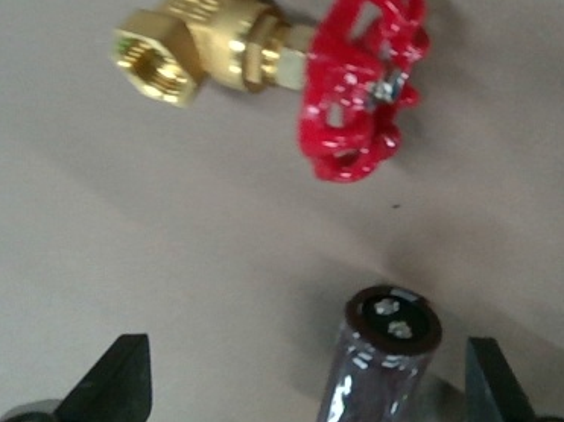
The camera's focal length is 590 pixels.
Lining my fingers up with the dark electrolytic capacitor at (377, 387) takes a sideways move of 0.02 m to the right.
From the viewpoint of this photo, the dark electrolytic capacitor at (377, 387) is 0.17 m away.
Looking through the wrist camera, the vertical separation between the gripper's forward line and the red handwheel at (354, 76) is 0.08 m up.
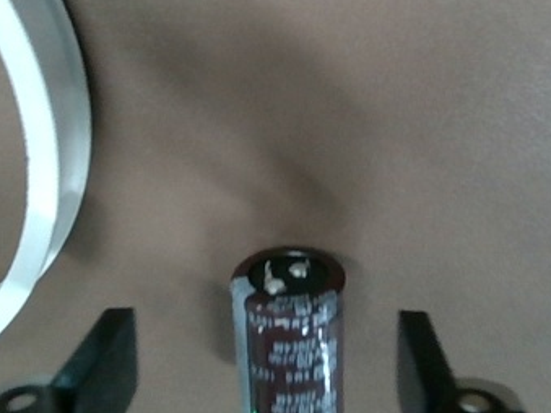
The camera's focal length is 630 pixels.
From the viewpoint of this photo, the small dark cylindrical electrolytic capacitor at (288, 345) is 0.16 m away.
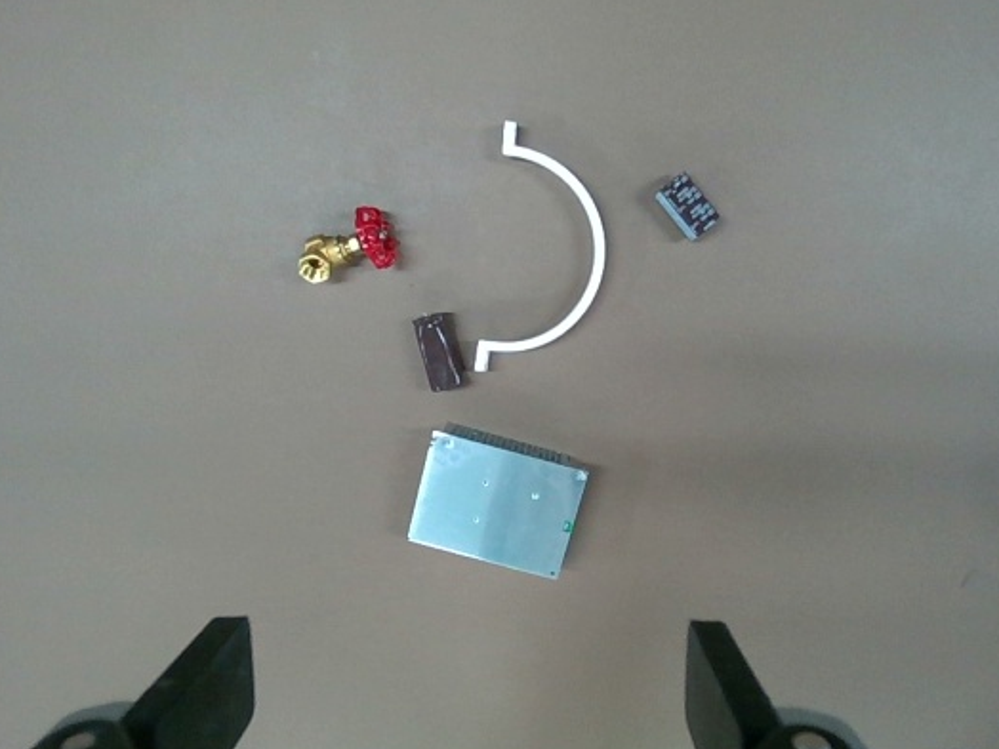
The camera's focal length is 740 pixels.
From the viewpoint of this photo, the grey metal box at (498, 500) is 0.60 m away.
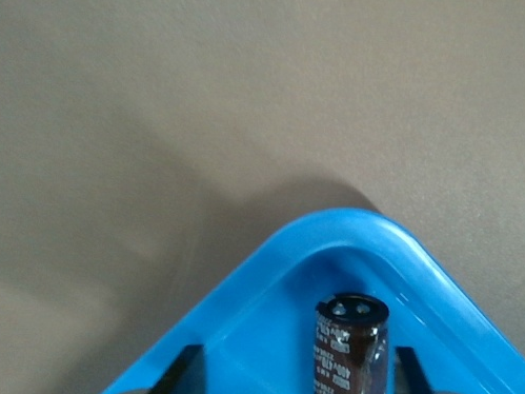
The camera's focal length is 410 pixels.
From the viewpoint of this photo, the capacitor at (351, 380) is 0.14 m away.
